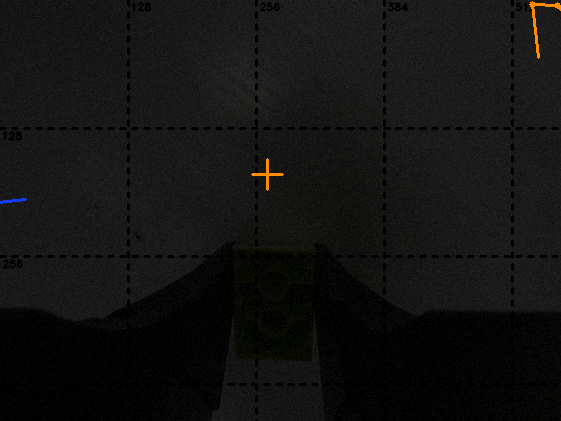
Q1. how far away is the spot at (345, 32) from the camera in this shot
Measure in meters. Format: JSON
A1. {"value_m": 0.134}

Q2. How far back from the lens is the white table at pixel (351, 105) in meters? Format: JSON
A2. {"value_m": 0.140}

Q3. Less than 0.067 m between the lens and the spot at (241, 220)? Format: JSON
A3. {"value": false}

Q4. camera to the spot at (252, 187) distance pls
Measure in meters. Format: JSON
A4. {"value_m": 0.147}

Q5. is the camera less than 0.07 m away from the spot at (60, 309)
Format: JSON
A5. {"value": false}

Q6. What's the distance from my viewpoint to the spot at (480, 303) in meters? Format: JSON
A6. {"value_m": 0.162}

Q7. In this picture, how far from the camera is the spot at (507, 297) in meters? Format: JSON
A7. {"value_m": 0.161}

